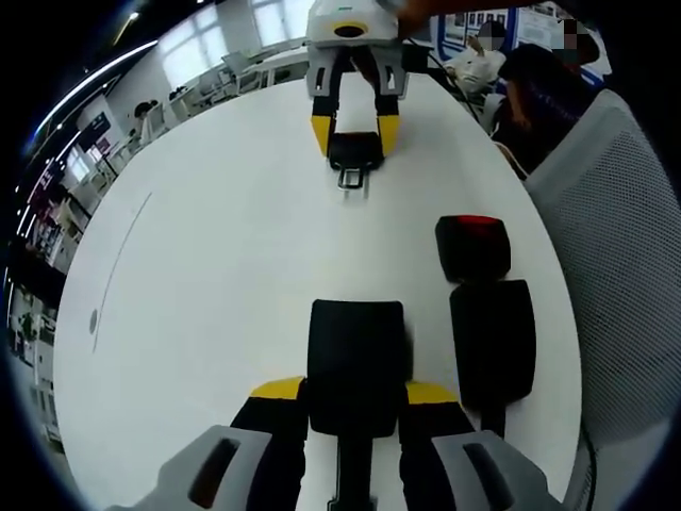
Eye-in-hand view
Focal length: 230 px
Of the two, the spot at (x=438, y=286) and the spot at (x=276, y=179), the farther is the spot at (x=276, y=179).
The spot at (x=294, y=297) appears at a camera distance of 16.1 cm.
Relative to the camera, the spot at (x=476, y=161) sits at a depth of 21.7 cm.
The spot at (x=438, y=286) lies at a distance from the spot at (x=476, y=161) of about 17.8 cm.
